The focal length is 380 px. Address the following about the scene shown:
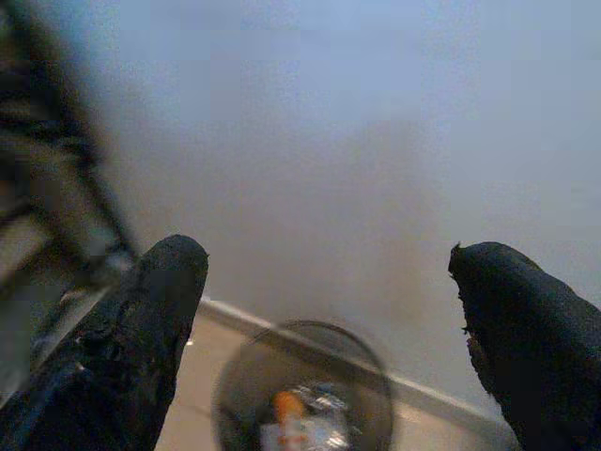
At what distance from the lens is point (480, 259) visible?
0.090 metres

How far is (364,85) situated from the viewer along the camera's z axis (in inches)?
12.04

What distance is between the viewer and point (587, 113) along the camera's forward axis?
0.268 meters

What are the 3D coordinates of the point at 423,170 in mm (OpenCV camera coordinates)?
(113, -48, 348)

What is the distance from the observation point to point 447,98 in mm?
291

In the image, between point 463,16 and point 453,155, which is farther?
point 453,155

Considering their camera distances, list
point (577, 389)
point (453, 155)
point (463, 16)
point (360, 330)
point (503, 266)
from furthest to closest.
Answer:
point (360, 330) → point (453, 155) → point (463, 16) → point (503, 266) → point (577, 389)

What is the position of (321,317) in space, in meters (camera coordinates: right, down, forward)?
(0.038, 0.157, 0.649)

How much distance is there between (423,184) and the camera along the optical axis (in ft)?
1.181

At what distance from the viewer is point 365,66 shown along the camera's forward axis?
0.962ft

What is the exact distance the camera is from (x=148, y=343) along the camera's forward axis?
6.6 cm

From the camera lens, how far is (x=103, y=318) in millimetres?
63

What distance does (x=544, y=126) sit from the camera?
0.284 metres

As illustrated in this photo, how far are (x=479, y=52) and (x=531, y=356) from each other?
0.815 ft

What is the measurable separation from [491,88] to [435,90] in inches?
1.52

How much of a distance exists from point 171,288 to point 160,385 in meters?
0.018

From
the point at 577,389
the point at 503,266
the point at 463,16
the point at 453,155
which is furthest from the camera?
the point at 453,155

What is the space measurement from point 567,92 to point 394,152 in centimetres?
13.1

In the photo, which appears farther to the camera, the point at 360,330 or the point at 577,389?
the point at 360,330

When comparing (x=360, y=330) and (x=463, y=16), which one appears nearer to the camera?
(x=463, y=16)

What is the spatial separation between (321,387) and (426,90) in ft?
1.779

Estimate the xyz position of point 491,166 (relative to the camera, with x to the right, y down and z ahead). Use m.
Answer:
(0.163, -0.048, 0.324)

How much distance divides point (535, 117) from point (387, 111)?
108 mm
